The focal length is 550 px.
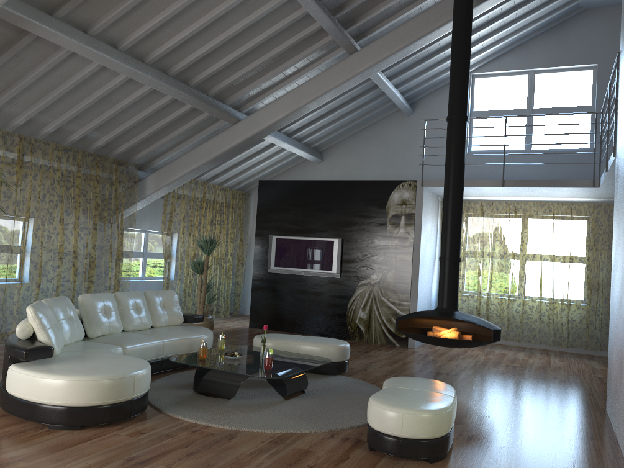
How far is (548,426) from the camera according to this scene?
182 inches

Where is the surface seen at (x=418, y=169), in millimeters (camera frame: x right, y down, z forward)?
(2001, -1217, 10315)

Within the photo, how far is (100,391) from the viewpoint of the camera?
3854 mm

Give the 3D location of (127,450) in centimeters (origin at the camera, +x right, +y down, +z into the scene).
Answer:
(-117, 137, 349)

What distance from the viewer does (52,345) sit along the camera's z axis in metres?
4.34

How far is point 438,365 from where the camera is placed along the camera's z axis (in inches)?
282

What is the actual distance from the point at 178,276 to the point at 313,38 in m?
8.94

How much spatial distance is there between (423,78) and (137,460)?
8178 mm

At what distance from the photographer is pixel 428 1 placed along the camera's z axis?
732cm

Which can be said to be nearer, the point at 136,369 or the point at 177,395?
the point at 136,369

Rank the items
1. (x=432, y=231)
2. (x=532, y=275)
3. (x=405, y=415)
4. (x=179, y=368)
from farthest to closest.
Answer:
(x=532, y=275) > (x=432, y=231) > (x=179, y=368) > (x=405, y=415)

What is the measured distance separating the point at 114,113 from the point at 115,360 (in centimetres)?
392

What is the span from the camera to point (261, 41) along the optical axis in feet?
22.3

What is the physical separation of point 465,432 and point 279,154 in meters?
7.09

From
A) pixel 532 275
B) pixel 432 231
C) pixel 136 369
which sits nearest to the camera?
pixel 136 369

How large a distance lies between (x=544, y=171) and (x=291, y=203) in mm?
4374

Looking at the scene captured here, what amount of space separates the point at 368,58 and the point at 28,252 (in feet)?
25.2

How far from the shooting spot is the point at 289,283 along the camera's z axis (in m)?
9.40

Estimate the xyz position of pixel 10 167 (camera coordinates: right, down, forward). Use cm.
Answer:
(-594, -130, 1084)

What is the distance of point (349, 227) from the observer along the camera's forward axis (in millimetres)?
9017

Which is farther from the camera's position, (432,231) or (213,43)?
(432,231)

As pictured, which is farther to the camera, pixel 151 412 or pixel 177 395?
pixel 177 395

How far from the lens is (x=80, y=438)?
3.66m
